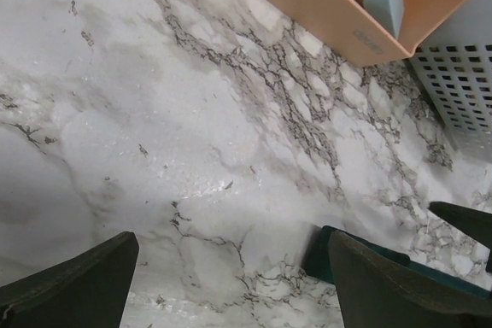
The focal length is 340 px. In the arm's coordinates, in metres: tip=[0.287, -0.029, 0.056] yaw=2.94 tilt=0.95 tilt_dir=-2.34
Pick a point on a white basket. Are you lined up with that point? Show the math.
White basket: pixel (465, 64)
Spot straight below the gripper: (185, 223)
Offset right in the image ≈ 0.200 m
Offset up in the image ≈ 0.104 m
Image right, in the arm's axes = (cos(yaw), sin(yaw)) = (cos(2.94), sin(2.94)) = (-0.980, 0.200)
Image up, in the arm's axes = (-sin(yaw), cos(yaw)) = (-0.200, -0.980)
Move = offset right × image right + offset up × image up = 0.200 × (-0.980, 0.200) + 0.104 × (-0.200, -0.980) = (-0.217, -0.062) m
Goal = tip + move = (0.287, -0.029) + (-0.217, -0.062) = (0.070, -0.091) m
Distance to move = √((-0.217)² + (-0.062)²) = 0.226 m
Lined up (within 0.02 m)? 0.226 ≥ 0.02, so no
